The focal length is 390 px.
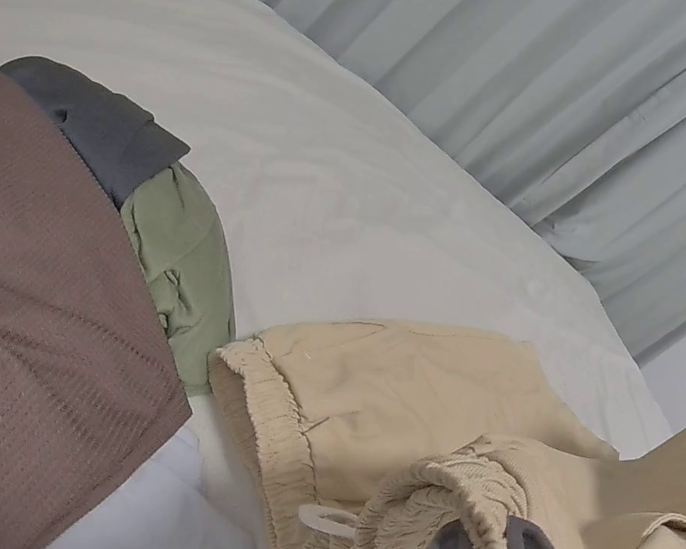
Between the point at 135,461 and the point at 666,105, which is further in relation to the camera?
the point at 666,105

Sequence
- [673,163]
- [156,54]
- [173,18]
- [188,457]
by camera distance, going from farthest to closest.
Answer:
1. [673,163]
2. [173,18]
3. [156,54]
4. [188,457]

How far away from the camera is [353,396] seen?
0.240 meters

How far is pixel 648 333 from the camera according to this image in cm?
162.0

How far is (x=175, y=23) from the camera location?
1.686 ft

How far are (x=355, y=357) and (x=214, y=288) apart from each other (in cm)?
10.4

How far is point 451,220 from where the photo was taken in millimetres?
733

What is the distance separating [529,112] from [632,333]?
1.345 m

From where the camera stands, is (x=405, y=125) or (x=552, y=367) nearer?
(x=552, y=367)

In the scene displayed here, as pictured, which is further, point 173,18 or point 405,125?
point 405,125

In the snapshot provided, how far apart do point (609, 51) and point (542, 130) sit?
0.331 meters

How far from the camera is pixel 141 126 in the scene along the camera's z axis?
267 mm

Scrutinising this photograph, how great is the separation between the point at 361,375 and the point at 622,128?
130.2 centimetres

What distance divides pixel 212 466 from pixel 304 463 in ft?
0.169

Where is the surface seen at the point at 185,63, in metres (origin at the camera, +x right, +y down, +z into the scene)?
(-0.202, -0.251, 0.462)

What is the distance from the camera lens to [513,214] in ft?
4.173

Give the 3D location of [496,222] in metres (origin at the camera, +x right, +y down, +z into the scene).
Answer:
(0.402, -0.147, 1.002)

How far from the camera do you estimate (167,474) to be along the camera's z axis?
0.531ft

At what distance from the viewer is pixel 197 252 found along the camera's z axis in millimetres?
246

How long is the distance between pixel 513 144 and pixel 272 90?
2.963 ft

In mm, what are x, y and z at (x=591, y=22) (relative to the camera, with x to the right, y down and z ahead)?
(643, -762, 878)

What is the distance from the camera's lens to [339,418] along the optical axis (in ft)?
0.726

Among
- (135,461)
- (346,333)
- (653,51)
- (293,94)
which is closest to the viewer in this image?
(135,461)
